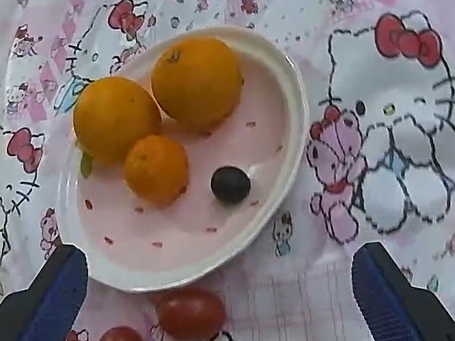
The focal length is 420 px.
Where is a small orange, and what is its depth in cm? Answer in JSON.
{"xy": [196, 77], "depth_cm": 26.6}
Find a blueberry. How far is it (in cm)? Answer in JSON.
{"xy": [230, 185], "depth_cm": 25.1}
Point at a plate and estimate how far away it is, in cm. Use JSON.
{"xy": [139, 247], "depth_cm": 27.0}
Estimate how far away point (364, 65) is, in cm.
24.3
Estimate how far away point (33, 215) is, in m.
0.320
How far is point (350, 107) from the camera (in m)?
0.241
